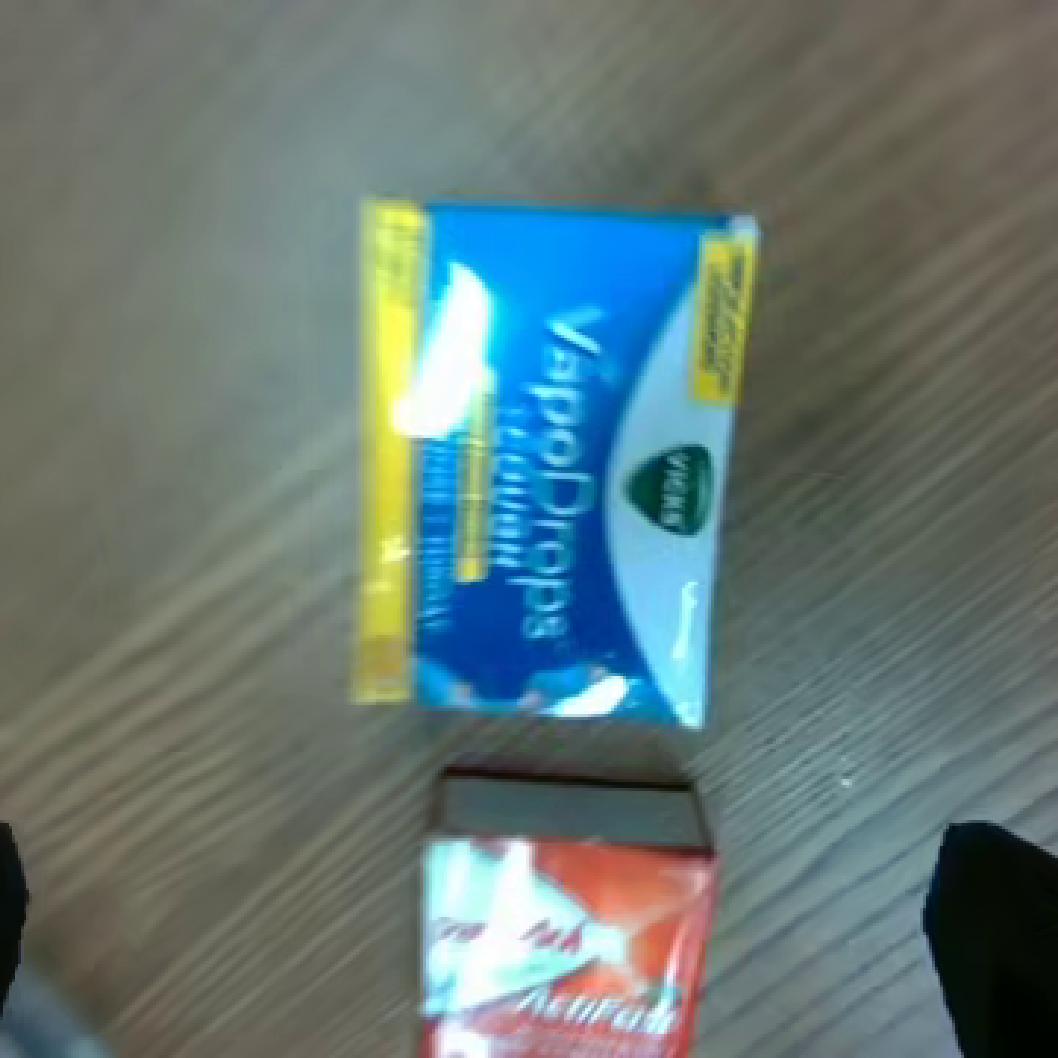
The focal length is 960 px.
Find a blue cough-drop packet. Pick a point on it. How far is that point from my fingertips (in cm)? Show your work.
Where the fingertips would meet: pixel (459, 875), depth: about 9.5 cm
Blue cough-drop packet: pixel (559, 318), depth: about 19.6 cm
Ahead = object depth - fingertip depth = 19.6 - 9.5 = 10.1 cm
Right of the fingertips: about 2.0 cm
Down from the fingertips: about -7.7 cm
Total distance = sqrt(ahead^2 + right^2 + down^2) = sqrt(10.1^2 + 2.0^2 + (-7.7)^2) = 12.9 cm
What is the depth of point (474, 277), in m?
0.196
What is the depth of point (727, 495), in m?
0.231
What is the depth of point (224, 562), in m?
0.246
